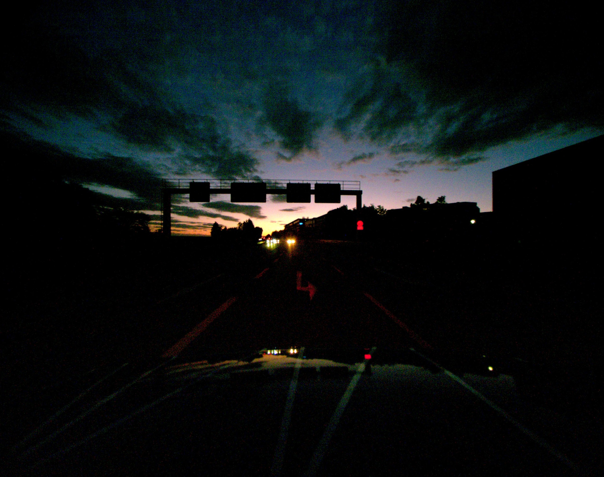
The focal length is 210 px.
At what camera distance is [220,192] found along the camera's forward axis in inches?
912

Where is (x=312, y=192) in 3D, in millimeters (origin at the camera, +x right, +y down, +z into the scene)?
(1015, -5515, 23930)

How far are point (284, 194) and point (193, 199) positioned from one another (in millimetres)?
10242

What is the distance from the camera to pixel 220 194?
77.4ft

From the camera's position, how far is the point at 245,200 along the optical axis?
24.2 metres

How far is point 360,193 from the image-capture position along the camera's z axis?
78.1 feet

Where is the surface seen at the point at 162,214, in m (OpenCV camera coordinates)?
(-15.14, -2.82, 22.81)

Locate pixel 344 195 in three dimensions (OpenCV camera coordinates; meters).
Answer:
(4.78, -5.18, 24.29)

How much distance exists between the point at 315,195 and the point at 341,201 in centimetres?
313

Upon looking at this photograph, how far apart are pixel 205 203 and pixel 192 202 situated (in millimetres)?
1513

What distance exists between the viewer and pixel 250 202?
24.2 m

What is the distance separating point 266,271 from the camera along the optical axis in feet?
37.2

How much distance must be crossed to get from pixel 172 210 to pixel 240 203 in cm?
772

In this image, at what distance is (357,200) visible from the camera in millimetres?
23865

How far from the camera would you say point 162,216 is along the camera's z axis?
22.9 metres

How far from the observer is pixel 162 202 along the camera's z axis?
23.0 m
